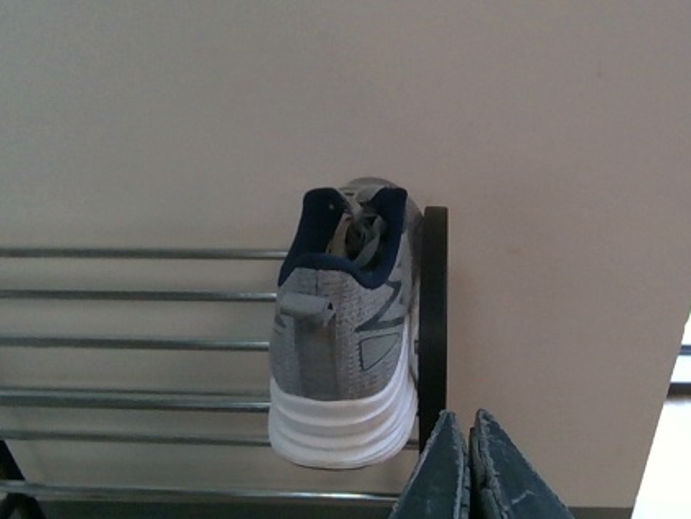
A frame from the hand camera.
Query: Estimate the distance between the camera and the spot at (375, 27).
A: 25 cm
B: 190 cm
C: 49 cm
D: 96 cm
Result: C
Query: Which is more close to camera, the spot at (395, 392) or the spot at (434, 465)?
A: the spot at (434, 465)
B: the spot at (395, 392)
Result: A
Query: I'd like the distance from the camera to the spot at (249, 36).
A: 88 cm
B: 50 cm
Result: B
